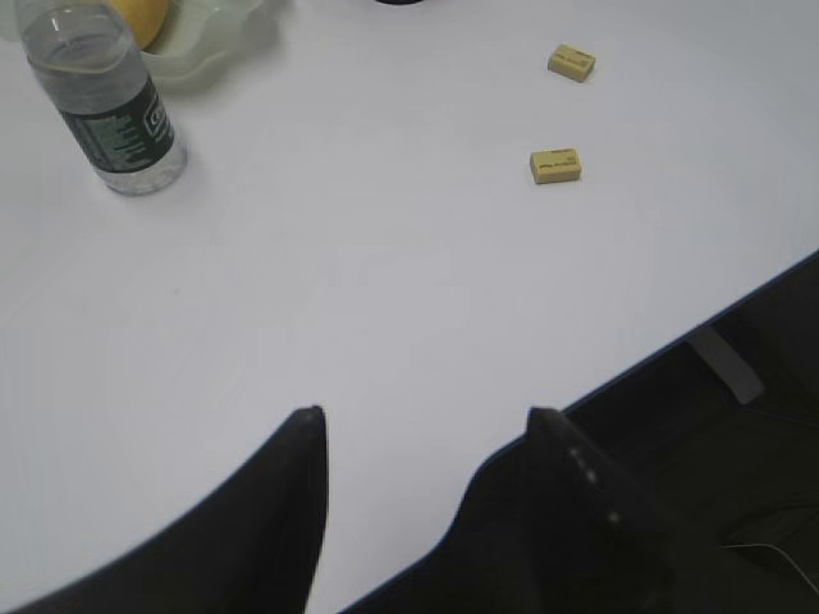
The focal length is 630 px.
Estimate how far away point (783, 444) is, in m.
1.025
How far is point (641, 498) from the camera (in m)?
0.086
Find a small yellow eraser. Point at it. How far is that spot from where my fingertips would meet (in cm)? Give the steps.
Where the fingertips would meet: at (424, 469), depth ≈ 12.0 cm
Small yellow eraser: at (570, 63), depth ≈ 49.9 cm
Forward = object depth - fingertip depth = 49.9 - 12.0 = 37.9 cm
Right of the fingertips ≈ 12.4 cm
Down from the fingertips ≈ -20.9 cm
Total distance = √(forward² + right² + down²) = √(37.9² + 12.4² + (-20.9)²) = 45.0 cm
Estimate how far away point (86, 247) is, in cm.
41.4
